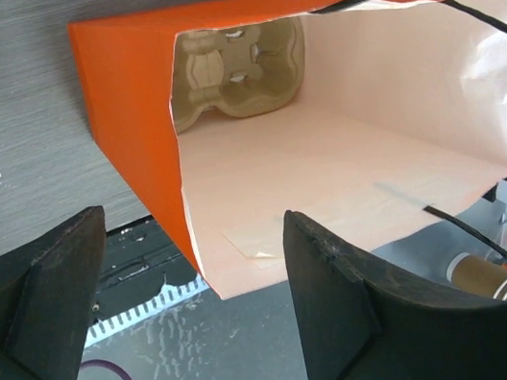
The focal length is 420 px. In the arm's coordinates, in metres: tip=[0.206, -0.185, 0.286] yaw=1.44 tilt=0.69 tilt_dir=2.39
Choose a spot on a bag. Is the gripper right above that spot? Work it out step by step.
Bag: at (130, 95)
Going straight down, the gripper lands at: (69, 97)
Error right in the image ≈ 0.005 m
Error up in the image ≈ 0.029 m
Image right, in the arm's axes = (cos(yaw), sin(yaw)) = (cos(1.44), sin(1.44)) = (0.130, 0.991)
Image up, in the arm's axes = (-sin(yaw), cos(yaw)) = (-0.991, 0.130)
Move = error right × image right + error up × image up = 0.005 × (0.130, 0.991) + 0.029 × (-0.991, 0.130) = (-0.028, 0.009) m
New position = tip + move = (0.206, -0.185) + (-0.028, 0.009) = (0.178, -0.176) m
Length of the move = √((-0.028)² + 0.009²) = 0.029 m
Lined up (within 0.02 m)? 0.029 ≥ 0.02, so no
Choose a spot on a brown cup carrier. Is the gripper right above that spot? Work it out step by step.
Brown cup carrier: at (237, 76)
Going straight down, the gripper lands at: (69, 97)
Error right in the image ≈ 0.168 m
Error up in the image ≈ 0.012 m
Image right, in the arm's axes = (cos(yaw), sin(yaw)) = (cos(1.44), sin(1.44)) = (0.130, 0.991)
Image up, in the arm's axes = (-sin(yaw), cos(yaw)) = (-0.991, 0.130)
Move = error right × image right + error up × image up = 0.168 × (0.130, 0.991) + 0.012 × (-0.991, 0.130) = (0.010, 0.168) m
New position = tip + move = (0.206, -0.185) + (0.010, 0.168) = (0.216, -0.017) m
Length of the move = √(0.010² + 0.168²) = 0.168 m
Lined up (within 0.02 m)? 0.168 ≥ 0.02, so no
